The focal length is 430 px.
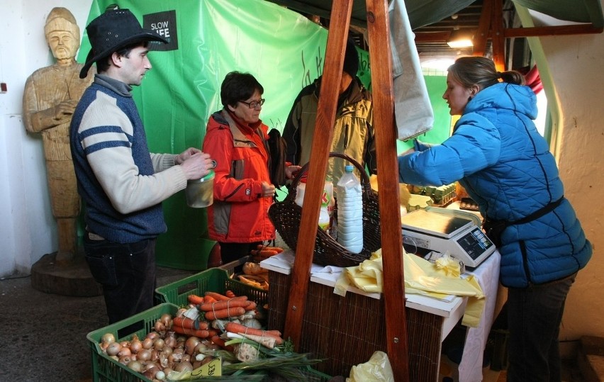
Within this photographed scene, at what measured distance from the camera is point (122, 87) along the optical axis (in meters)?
1.81

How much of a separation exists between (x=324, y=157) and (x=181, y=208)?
10.2 feet

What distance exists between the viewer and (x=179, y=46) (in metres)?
3.87

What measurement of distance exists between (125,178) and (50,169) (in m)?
2.66

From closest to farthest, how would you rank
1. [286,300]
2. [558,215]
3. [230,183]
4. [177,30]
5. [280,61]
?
[286,300] → [558,215] → [230,183] → [177,30] → [280,61]

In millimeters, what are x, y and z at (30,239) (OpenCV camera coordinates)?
(-2601, 461, 4141)

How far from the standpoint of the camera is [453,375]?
1.96m

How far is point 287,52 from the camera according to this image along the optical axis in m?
4.97

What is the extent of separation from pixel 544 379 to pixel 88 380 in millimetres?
2313

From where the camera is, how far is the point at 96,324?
3.26 m

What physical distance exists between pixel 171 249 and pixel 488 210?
325 centimetres

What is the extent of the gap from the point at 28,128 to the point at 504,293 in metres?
4.02

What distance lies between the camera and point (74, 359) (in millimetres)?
2812

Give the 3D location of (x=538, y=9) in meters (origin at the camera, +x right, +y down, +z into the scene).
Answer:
(1.56, -1.20, 2.86)

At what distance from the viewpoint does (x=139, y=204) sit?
176cm

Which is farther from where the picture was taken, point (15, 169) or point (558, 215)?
point (15, 169)

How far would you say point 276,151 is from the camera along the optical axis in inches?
126

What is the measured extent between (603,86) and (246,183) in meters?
2.46

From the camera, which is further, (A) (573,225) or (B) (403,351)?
(A) (573,225)

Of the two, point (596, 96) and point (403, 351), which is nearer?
point (403, 351)

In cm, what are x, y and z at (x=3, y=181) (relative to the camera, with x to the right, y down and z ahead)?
(-271, -9, 394)

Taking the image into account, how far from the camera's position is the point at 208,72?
12.8 feet

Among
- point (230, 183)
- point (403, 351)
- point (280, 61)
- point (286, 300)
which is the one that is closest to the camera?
point (403, 351)
